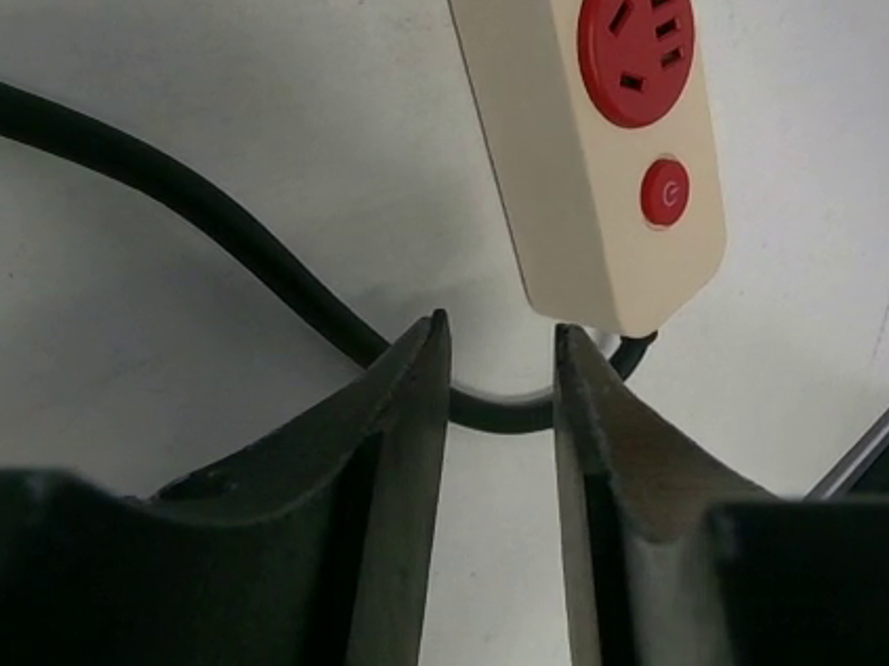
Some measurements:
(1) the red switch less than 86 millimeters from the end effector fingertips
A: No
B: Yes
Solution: B
